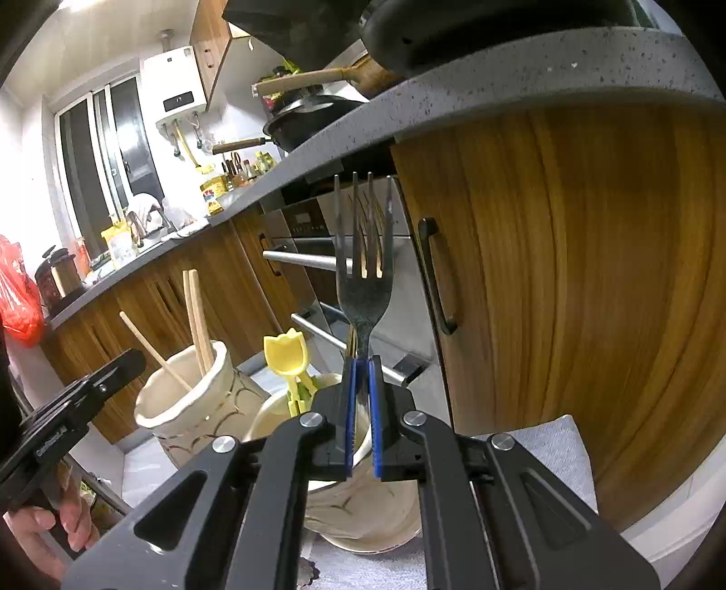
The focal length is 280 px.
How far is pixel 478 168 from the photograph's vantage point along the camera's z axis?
0.697 feet

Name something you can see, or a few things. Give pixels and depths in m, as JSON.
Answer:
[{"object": "yellow plastic utensil", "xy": [288, 356], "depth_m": 0.151}, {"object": "smaller holder", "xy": [363, 508], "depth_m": 0.109}, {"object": "silver fork", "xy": [363, 282], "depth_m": 0.129}, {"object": "larger holder", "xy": [186, 404], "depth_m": 0.117}]

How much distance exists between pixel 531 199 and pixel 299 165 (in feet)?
1.096

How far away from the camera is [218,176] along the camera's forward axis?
133.9 cm

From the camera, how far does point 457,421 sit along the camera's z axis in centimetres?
45.3

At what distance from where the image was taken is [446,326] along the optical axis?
0.340 m

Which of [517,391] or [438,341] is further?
[438,341]

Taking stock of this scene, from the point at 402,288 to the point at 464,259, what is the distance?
0.129 metres

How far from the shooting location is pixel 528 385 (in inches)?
11.08

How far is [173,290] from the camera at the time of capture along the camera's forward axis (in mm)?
1022

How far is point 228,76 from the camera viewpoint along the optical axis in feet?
3.283

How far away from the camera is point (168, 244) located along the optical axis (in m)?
0.958

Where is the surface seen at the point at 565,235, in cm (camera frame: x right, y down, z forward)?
(16.6, -5.0, 17.6)

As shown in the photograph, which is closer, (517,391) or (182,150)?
(517,391)

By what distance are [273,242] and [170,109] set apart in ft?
4.325

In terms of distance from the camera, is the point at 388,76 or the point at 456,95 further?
the point at 388,76

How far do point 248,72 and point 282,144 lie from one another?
82.9 centimetres

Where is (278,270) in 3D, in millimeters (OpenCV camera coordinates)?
(-260, -88, 867)
